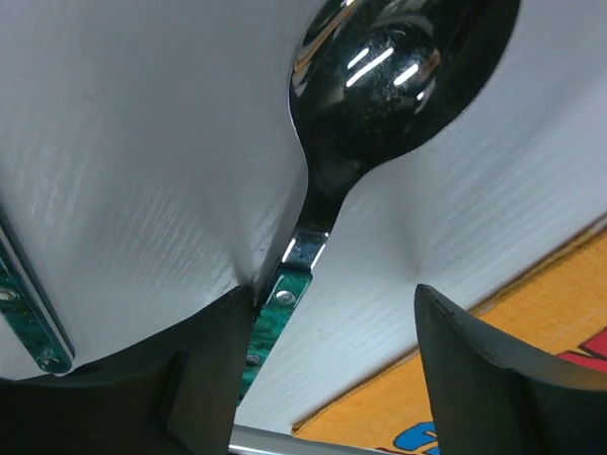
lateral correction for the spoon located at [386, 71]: Right
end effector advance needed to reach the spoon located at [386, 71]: 1 cm
